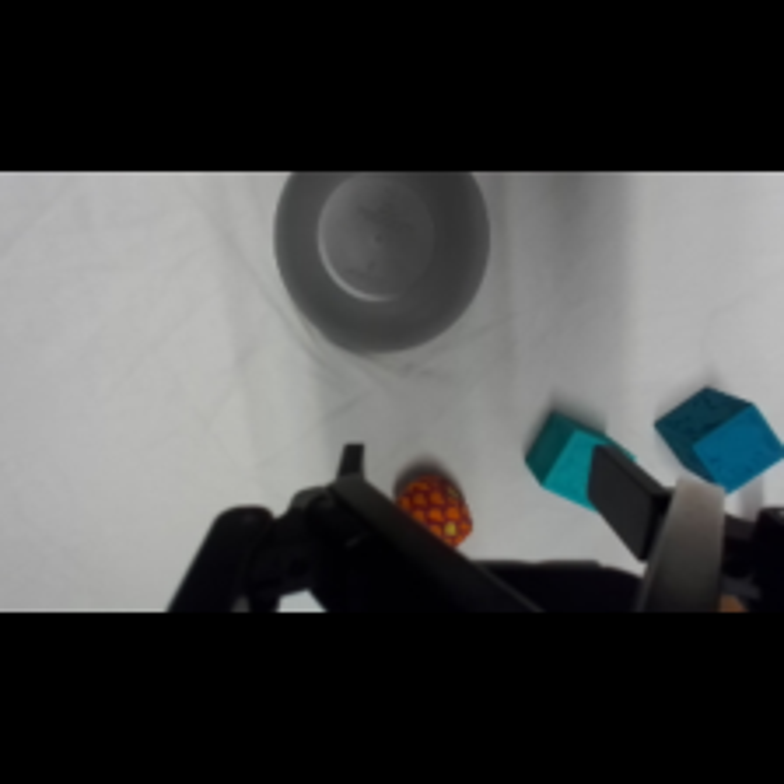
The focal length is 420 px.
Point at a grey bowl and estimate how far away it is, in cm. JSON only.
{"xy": [376, 260], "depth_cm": 28.6}
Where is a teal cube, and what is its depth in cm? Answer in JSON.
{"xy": [561, 456], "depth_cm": 33.2}
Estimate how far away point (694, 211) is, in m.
0.333
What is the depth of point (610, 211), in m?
0.334
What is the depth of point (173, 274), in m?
0.349
